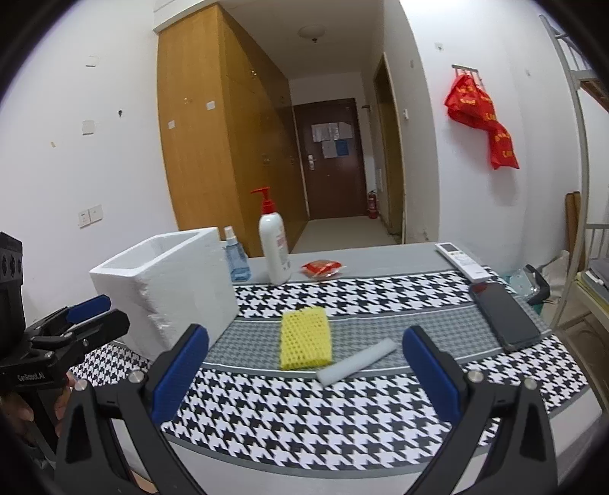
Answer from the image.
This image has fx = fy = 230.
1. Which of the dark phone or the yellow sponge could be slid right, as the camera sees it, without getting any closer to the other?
The dark phone
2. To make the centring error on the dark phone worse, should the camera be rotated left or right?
Left
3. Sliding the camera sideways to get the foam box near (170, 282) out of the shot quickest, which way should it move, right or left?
Right
